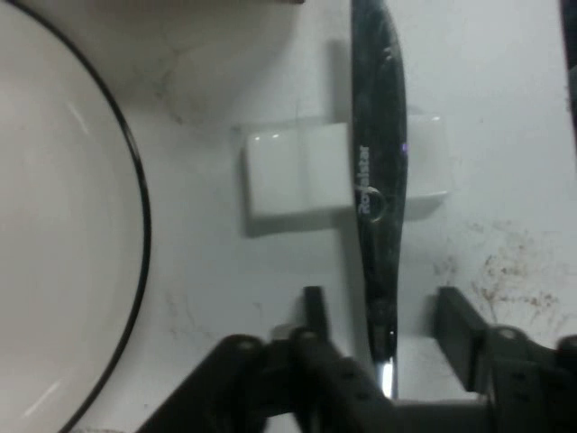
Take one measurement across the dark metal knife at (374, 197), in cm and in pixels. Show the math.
Actual span ≈ 1.7 cm
Opposite edges: (355, 198), (404, 197)
Span in the image = √((404 − 355)² + (198 − 197)²) = 49 px
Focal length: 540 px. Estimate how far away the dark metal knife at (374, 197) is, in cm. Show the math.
Depth = focal length × actual span / span in the image = 540 × 1.7 / 49 = 18.7 cm
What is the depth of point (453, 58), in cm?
20.9
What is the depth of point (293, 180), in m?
0.19
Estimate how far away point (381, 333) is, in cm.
19.4
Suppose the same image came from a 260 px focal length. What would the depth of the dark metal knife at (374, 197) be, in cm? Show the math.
Depth = focal length × actual span / span in the image = 260 × 1.7 / 49 = 9.0 cm
